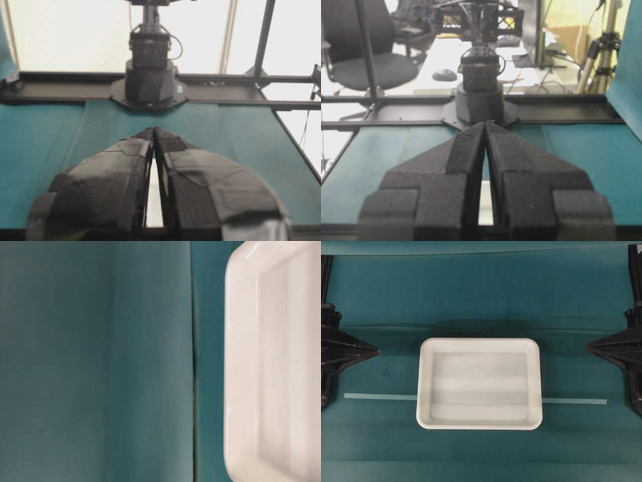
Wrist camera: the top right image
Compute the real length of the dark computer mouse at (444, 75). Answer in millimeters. 104 millimeters
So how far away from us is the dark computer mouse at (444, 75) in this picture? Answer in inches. 51.2 inches
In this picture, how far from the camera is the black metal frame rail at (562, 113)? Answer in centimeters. 88.7 centimeters
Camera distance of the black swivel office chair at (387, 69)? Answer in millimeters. 2149 millimeters
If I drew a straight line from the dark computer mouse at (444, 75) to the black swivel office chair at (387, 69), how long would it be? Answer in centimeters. 98.3 centimeters
